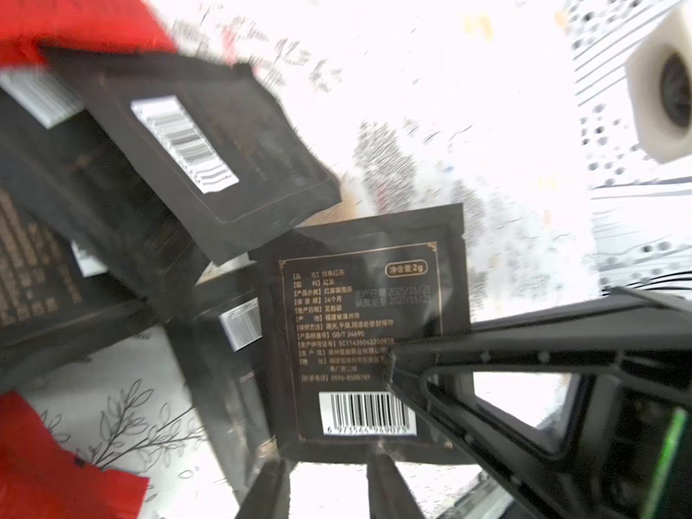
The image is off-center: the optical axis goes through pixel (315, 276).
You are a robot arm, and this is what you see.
Question: In inches, what is the displacement from the camera's optical center to the barcode label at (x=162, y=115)? Use the axes x right, y down, z forward.
Answer: [-2.1, -2.1, 4.3]

Question: The camera defines the axes x right, y down, z forward. What's the position of the red sachet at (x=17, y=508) relative to it in inches?
Answer: [-3.1, 2.2, 3.4]

